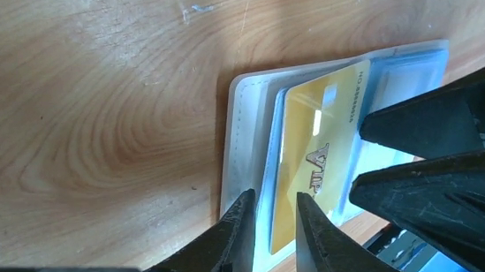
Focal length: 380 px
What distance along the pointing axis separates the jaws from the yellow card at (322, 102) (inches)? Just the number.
1.3
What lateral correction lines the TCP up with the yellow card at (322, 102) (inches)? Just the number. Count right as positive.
+0.7
